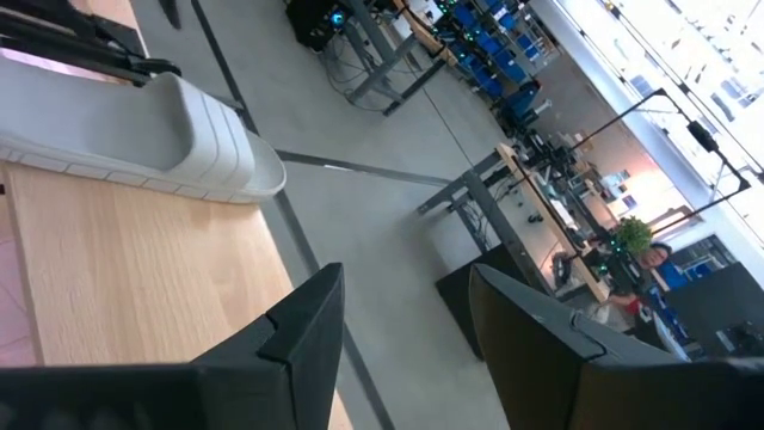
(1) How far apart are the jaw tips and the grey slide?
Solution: about 12.0 inches
